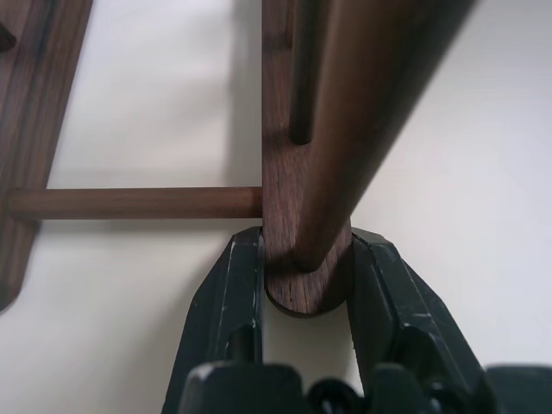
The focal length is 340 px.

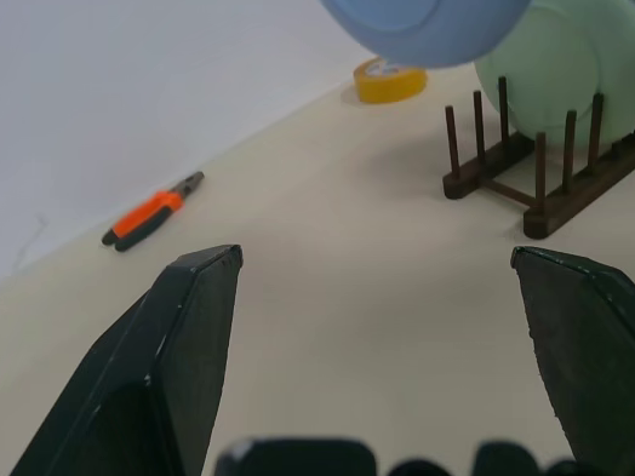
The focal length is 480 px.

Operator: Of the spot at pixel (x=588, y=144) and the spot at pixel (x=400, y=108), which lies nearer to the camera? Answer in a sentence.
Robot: In the comparison between the spot at pixel (x=588, y=144) and the spot at pixel (x=400, y=108), the closer to the camera is the spot at pixel (x=588, y=144).
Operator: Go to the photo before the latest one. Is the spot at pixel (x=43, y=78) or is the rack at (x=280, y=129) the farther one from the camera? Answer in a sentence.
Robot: Of the pair the spot at pixel (x=43, y=78) and the rack at (x=280, y=129), the one farther out is the spot at pixel (x=43, y=78).
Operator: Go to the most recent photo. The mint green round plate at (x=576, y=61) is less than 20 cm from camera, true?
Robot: no
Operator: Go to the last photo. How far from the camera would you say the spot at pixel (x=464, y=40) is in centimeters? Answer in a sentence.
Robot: Seen from the camera, the spot at pixel (x=464, y=40) lies at a depth of 23.5 cm.
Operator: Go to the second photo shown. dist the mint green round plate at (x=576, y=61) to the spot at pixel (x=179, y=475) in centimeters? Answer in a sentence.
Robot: The straight-line distance between the mint green round plate at (x=576, y=61) and the spot at pixel (x=179, y=475) is 40.2 cm.
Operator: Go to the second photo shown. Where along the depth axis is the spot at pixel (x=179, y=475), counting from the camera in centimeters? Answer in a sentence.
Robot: Measured from the camera, the spot at pixel (x=179, y=475) is 7.0 cm away.
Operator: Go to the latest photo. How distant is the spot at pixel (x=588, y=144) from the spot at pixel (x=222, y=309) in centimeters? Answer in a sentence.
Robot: Measured in 3D, the distance from the spot at pixel (x=222, y=309) to the spot at pixel (x=588, y=144) is 38.9 cm.
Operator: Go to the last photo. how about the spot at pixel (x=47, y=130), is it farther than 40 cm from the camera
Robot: yes
